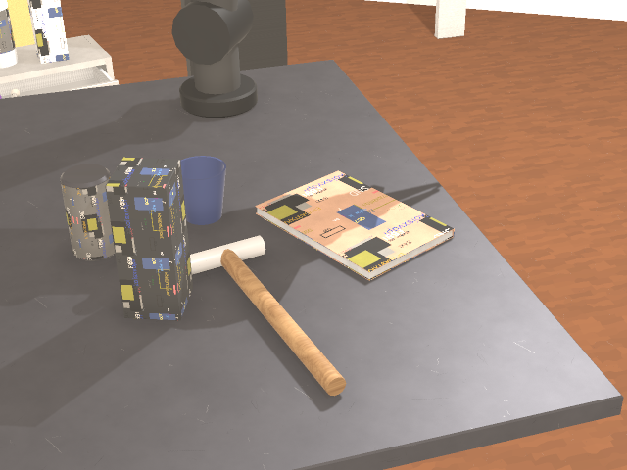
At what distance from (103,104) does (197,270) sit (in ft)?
2.093

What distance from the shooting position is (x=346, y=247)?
4.412 ft

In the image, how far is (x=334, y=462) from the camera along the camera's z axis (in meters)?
1.009

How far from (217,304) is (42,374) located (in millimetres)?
237

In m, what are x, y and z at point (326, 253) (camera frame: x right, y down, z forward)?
(0.019, 0.025, 1.353)

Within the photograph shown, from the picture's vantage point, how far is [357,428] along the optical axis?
105.0cm

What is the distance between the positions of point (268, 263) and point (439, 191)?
0.327m

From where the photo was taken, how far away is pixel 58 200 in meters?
1.505

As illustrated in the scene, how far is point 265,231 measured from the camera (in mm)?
1412

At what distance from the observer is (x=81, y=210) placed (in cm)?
130.5

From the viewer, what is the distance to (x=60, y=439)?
1.047 metres

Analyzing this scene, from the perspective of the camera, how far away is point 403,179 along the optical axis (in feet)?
5.063

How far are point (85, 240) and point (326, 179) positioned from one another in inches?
15.46

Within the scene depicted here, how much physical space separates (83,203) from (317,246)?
0.324 m

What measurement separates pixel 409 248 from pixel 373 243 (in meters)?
0.052

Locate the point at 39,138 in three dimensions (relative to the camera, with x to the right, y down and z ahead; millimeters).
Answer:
(-477, -168, 1699)

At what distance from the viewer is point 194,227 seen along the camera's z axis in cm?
142.6

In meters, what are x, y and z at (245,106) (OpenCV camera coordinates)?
(-0.124, -0.235, 1.771)
